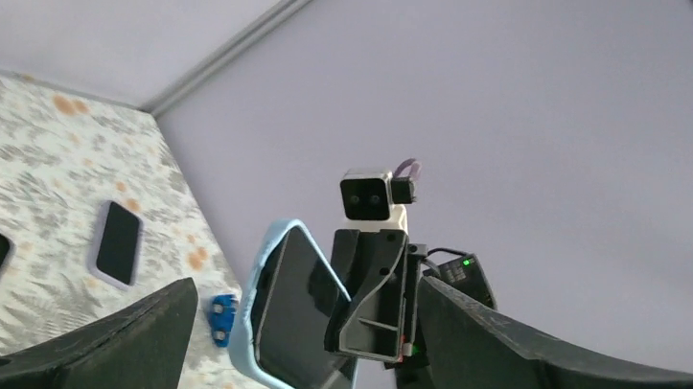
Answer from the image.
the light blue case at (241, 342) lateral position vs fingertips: 26 millimetres to the left
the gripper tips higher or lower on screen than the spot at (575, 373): higher
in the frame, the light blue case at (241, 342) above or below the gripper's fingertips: below
